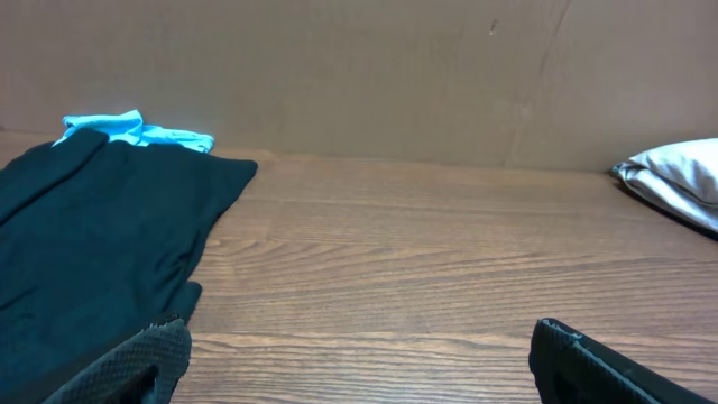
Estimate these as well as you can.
- Please verify whether the lens is less than 80 cm from the surface at 476,292.
A. Yes B. No
- A
- If I'm looking through this camera, how far away is the surface at 389,320?
A. 15.5 cm B. 32.1 cm
- B
- At what distance from the camera does the surface at 650,97 appear?
A. 61.5 cm B. 31.8 cm C. 16.5 cm
- A
- how far away is the surface at 459,61 from the camera in this shot
A. 520.6 cm B. 246.1 cm C. 55.0 cm D. 116.3 cm
- C
- Do you think the surface at 494,86 or the surface at 367,218 is closer to the camera?
A. the surface at 367,218 B. the surface at 494,86
- A
- How much distance separates the camera from the surface at 155,116?
A. 56.2 cm B. 26.8 cm
- A
- Estimate the true distance between the surface at 494,86 and the surface at 650,97.
A. 3.0 cm B. 28.4 cm C. 13.4 cm D. 6.3 cm
- B
